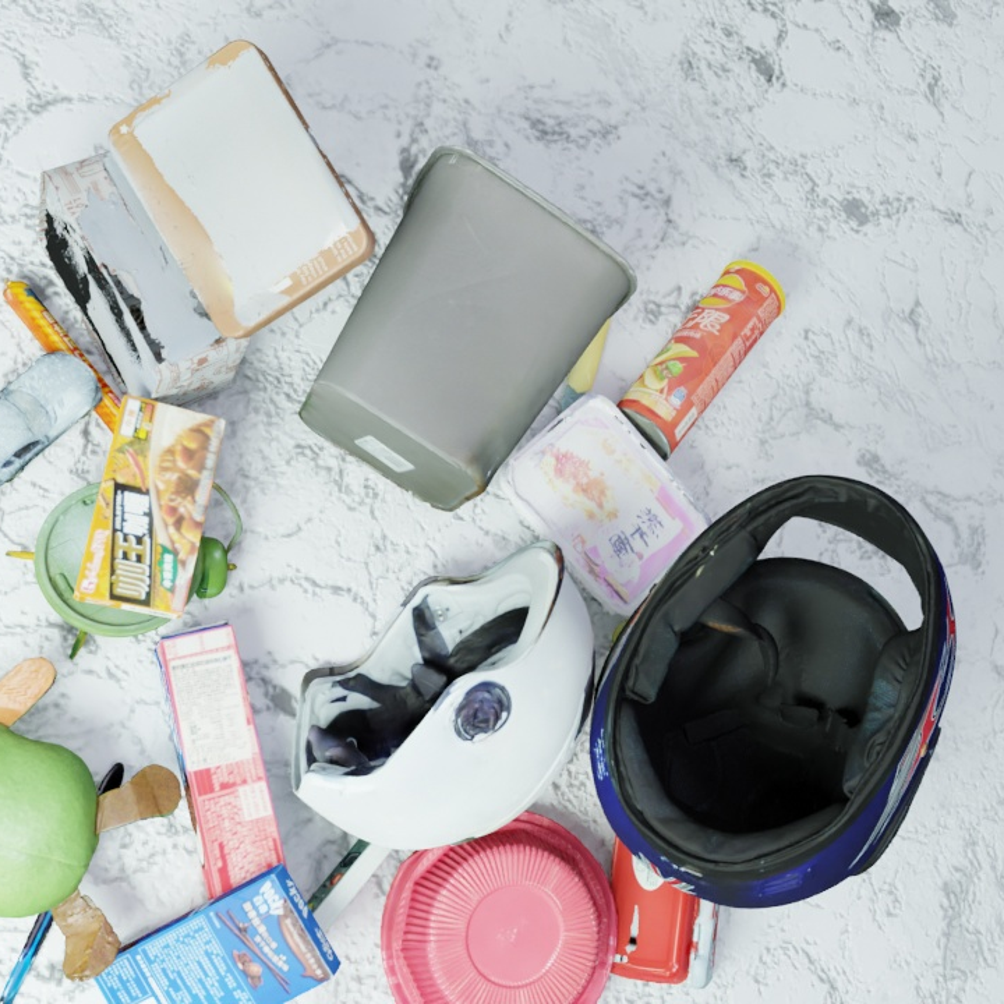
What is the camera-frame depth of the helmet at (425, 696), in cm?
95.5
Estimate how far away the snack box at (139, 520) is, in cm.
93.2
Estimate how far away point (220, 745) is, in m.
0.923
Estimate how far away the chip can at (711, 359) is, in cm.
120.2
